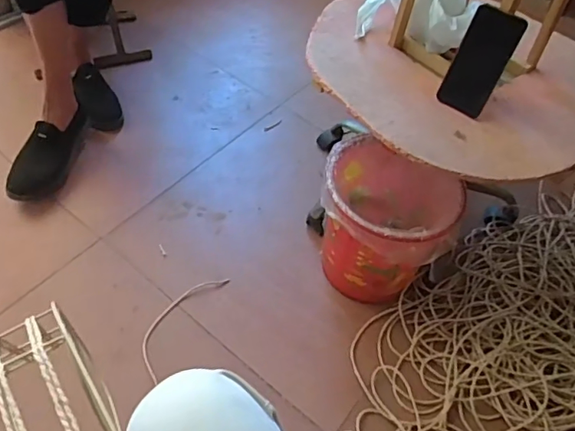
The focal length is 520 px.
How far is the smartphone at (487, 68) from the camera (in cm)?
78.2
